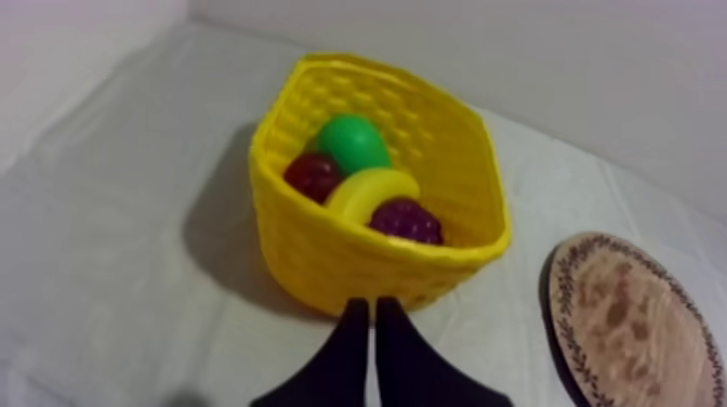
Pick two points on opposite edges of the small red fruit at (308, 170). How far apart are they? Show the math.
Actual size ≈ 4.3 cm
Edge pixels: (295, 159), (332, 190)
Size in pixels = sqrt((332 - 295)^2 + (190 - 159)^2) = 48 px
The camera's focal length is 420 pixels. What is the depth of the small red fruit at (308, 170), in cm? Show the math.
Distance = focal length * actual size / size in pixels = 420 * 4.3 / 48 = 37.6 cm
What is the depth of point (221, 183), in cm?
38.9
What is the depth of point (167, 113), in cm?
44.5
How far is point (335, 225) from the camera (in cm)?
24.3
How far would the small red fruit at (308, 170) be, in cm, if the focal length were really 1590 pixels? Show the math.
Distance = focal length * actual size / size in pixels = 1590 * 4.3 / 48 = 142.4 cm
